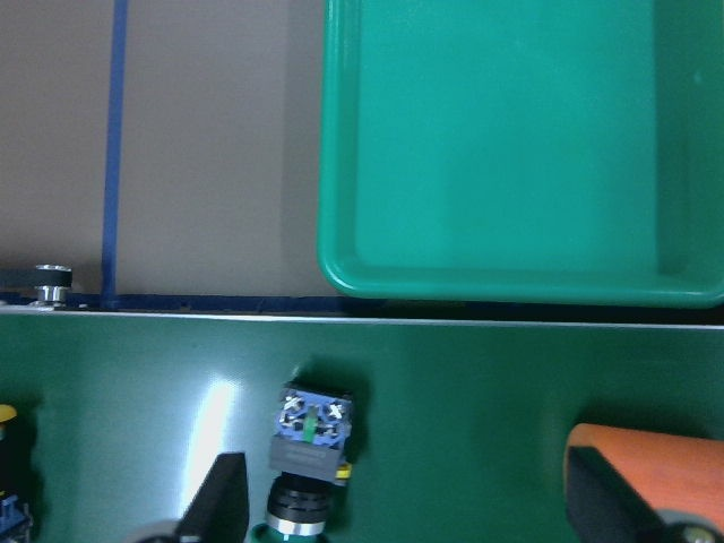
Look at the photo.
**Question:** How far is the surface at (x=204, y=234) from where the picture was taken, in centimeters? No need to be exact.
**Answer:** 35 centimeters

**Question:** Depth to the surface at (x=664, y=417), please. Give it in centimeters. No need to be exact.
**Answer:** 26 centimeters

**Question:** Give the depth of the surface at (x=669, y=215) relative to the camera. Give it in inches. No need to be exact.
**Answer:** 13 inches

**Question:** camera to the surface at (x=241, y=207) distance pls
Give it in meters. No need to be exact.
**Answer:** 0.35 meters

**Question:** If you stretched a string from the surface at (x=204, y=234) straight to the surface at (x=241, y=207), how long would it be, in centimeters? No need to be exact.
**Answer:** 3 centimeters

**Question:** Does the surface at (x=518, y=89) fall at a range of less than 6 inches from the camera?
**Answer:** no

